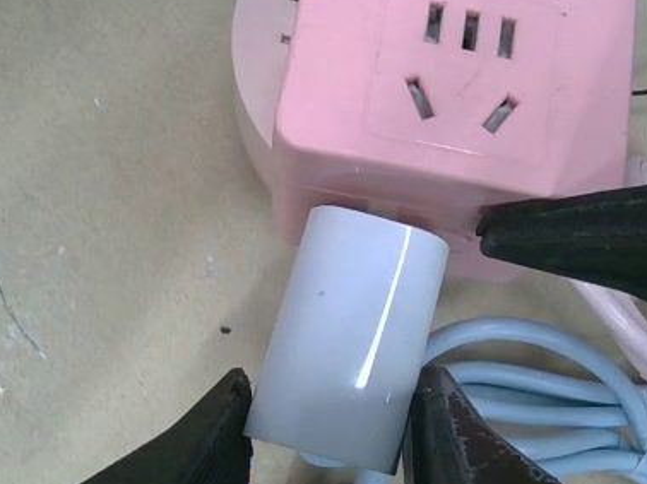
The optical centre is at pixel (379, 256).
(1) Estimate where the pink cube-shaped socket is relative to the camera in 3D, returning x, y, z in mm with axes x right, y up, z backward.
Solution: (12, 25, -119)
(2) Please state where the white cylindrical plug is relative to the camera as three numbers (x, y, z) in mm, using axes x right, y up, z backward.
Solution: (-4, -10, -124)
